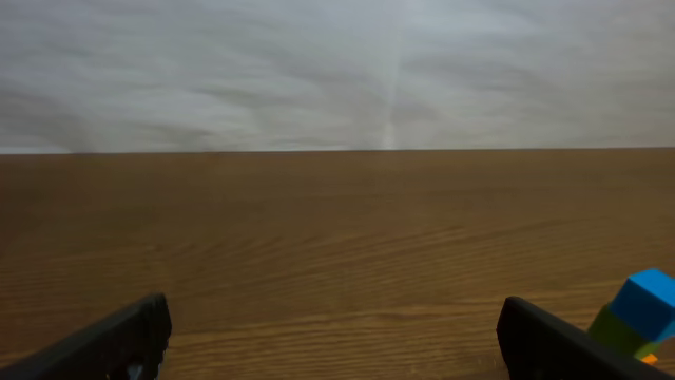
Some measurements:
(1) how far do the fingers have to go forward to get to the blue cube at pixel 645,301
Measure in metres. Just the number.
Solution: 0.092
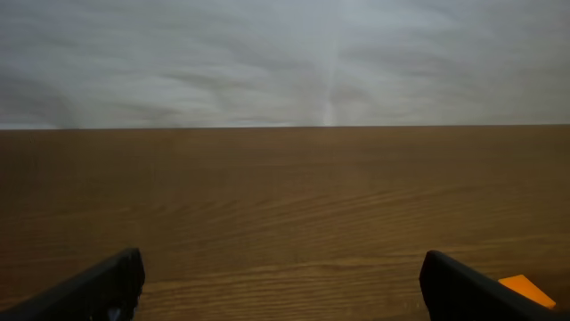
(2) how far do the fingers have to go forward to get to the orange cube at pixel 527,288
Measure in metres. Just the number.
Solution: 0.160
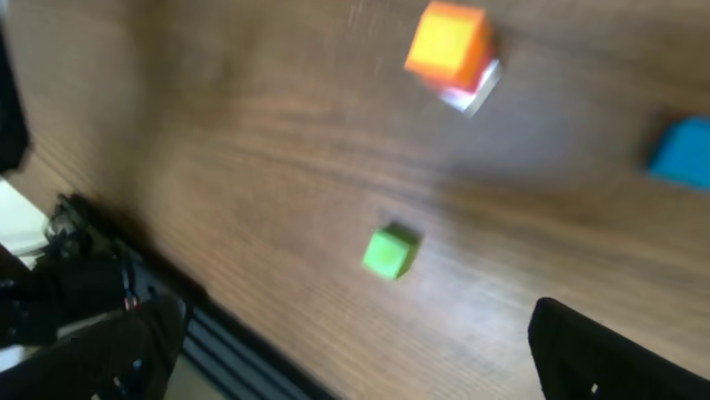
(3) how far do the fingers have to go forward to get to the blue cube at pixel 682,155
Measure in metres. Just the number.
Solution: 0.087
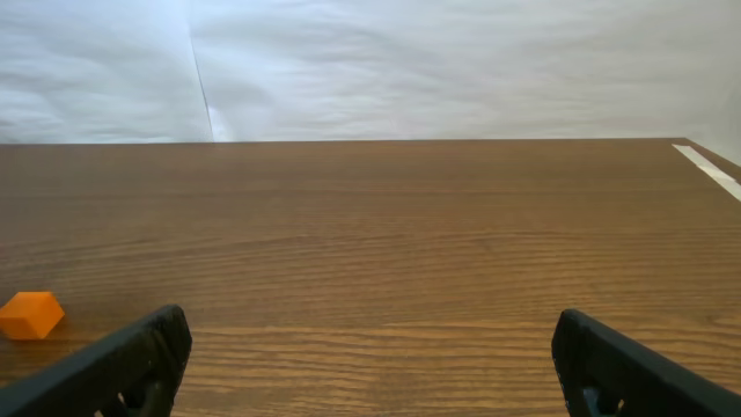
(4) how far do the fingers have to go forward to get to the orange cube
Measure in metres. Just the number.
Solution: 0.142
